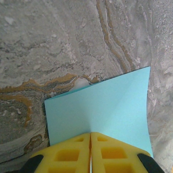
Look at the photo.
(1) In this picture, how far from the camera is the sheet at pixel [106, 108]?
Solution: approx. 98 mm
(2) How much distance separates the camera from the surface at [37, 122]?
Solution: approx. 66 mm
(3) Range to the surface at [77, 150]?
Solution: approx. 69 mm
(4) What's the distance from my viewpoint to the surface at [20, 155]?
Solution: approx. 65 mm
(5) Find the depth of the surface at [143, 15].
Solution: approx. 99 mm
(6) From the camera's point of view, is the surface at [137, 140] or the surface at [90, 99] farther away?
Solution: the surface at [137, 140]
